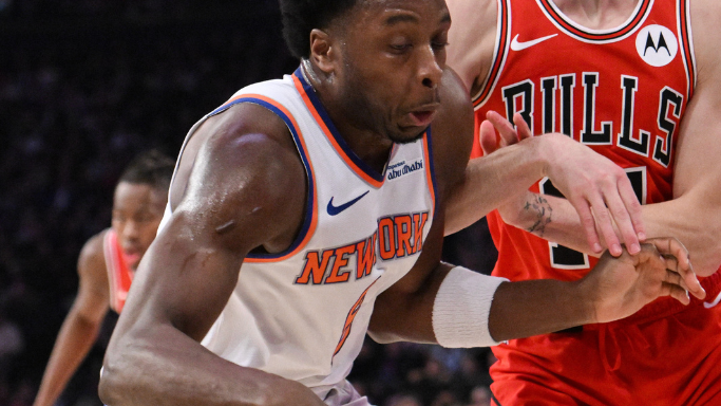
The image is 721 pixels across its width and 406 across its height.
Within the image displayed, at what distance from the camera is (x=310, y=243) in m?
2.94

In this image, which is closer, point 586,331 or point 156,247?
point 156,247

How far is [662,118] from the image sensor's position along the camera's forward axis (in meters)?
3.81

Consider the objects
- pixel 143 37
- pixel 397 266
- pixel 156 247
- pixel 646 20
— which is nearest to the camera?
pixel 156 247

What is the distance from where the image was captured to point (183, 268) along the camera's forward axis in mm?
2621

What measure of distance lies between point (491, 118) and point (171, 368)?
4.75 feet

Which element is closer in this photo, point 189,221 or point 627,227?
point 189,221

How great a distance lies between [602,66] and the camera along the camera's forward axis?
3805 mm

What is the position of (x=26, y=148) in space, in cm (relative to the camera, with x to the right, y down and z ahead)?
(-530, -86, 2289)

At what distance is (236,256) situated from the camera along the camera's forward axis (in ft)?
8.83

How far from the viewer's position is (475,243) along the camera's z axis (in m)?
18.0

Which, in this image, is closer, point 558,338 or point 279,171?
point 279,171

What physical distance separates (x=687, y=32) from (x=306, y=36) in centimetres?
124

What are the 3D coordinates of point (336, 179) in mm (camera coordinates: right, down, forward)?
(-50, -49, 2990)

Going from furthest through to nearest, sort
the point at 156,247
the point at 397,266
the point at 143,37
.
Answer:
1. the point at 143,37
2. the point at 397,266
3. the point at 156,247

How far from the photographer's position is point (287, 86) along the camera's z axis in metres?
3.11

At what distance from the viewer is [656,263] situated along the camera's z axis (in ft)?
11.0

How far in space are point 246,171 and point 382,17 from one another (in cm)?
46

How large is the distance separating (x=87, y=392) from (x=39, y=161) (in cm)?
687

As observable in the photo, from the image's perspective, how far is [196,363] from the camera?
2450 millimetres

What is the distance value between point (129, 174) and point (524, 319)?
266cm

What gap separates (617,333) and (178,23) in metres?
21.2

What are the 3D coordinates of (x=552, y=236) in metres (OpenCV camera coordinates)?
(0.48, 0.08, 3.64)
